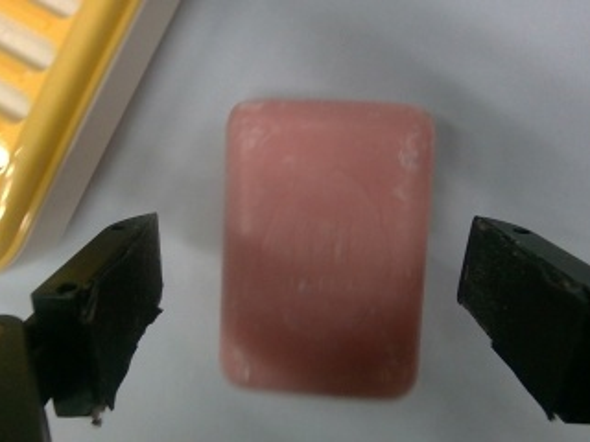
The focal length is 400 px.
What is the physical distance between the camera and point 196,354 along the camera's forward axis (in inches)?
5.30

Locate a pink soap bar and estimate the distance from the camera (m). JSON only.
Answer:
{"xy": [323, 249], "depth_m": 0.101}

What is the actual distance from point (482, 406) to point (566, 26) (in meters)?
0.122

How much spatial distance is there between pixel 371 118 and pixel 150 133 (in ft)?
0.234

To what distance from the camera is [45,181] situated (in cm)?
9.6

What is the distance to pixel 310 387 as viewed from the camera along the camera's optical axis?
0.344 feet

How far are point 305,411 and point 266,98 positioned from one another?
0.344 feet

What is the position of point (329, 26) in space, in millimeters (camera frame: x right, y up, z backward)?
(10, 60, -124)

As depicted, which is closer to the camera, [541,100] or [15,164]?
[15,164]

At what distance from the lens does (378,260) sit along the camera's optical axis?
4.00 inches

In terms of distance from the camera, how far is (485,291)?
87mm

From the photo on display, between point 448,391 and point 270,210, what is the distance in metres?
0.089

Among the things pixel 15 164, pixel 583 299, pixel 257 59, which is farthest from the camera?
pixel 257 59

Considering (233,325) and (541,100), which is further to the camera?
(541,100)

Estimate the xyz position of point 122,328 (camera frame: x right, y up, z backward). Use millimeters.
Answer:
(-33, -20, -74)

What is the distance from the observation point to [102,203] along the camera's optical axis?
12.9 cm

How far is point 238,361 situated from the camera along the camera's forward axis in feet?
0.346

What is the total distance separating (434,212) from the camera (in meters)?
0.130
